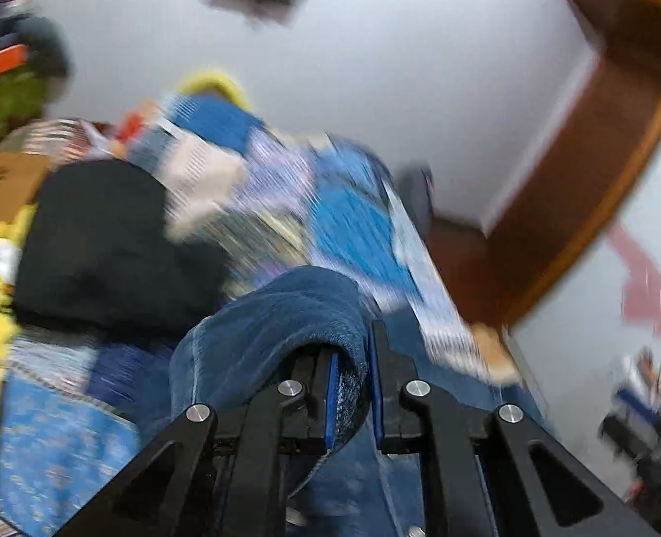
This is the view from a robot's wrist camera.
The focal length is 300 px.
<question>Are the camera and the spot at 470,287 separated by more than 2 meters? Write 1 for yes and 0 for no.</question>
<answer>0</answer>
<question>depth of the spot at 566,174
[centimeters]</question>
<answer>146 centimeters.</answer>
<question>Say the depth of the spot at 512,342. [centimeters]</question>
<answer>122 centimeters.</answer>
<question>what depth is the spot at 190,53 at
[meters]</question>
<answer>0.99 meters.</answer>
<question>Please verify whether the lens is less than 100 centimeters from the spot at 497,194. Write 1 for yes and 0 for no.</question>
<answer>0</answer>
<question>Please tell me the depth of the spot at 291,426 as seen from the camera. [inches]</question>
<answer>3 inches.</answer>
